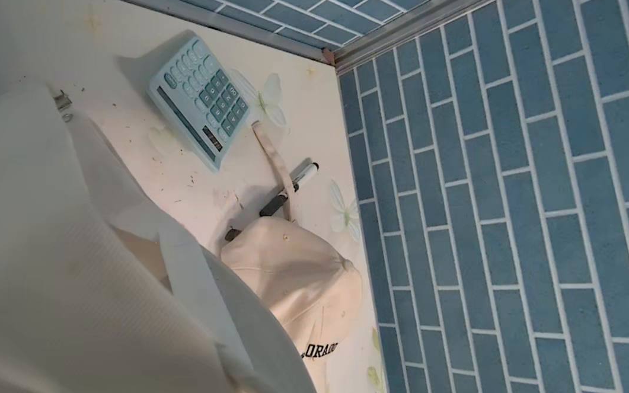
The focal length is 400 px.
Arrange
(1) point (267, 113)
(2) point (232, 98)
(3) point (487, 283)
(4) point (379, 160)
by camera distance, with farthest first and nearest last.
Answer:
(4) point (379, 160)
(3) point (487, 283)
(1) point (267, 113)
(2) point (232, 98)

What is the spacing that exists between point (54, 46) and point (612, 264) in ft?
2.321

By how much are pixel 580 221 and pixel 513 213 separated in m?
0.076

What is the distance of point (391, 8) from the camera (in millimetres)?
678

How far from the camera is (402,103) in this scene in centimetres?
73.6

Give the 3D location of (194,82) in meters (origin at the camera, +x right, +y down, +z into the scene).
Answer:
(-0.147, -0.127, 0.457)

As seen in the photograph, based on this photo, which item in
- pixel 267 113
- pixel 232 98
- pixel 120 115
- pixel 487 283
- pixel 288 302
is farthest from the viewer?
pixel 487 283

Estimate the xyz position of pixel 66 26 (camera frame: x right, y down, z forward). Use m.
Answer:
(-0.252, -0.161, 0.359)

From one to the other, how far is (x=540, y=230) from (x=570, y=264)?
5.2cm

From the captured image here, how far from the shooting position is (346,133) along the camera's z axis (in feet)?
2.626

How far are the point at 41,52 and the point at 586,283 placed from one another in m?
0.712

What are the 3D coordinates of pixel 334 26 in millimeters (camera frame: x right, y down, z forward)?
(27, -270, 690)

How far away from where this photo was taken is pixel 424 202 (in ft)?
2.390

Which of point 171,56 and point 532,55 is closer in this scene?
point 171,56

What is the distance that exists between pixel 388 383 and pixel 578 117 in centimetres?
51.5

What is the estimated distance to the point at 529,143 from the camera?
2.082 ft

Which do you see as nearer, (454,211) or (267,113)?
(267,113)

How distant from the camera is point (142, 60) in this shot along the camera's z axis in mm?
425

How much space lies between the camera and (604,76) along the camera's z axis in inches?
23.00

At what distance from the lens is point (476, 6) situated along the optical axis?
65.4 cm

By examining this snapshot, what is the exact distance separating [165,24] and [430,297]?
23.17 inches

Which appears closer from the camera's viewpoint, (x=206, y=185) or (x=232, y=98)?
(x=206, y=185)

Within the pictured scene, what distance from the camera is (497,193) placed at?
664 mm
